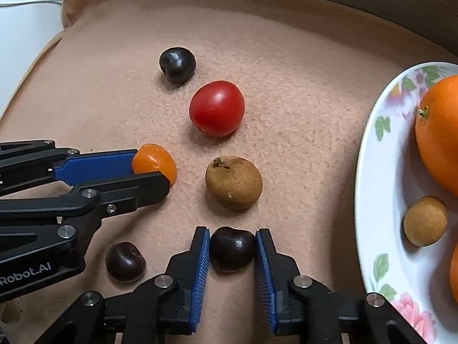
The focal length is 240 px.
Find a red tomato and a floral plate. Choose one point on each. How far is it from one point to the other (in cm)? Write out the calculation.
Red tomato: at (218, 107), depth ≈ 13.0 cm
Floral plate: at (408, 274), depth ≈ 8.9 cm
Gap across the image ≈ 12.9 cm
Depth gap = 13.0 − 8.9 = 4.1 cm
Total distance = √(gap across the image² + depth gap²) = √(12.9² + 4.1²) = 13.5 cm
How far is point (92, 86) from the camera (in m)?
0.197
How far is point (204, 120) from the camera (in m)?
0.133
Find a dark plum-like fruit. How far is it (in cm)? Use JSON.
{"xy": [233, 247], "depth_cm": 11.4}
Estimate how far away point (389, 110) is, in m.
0.102
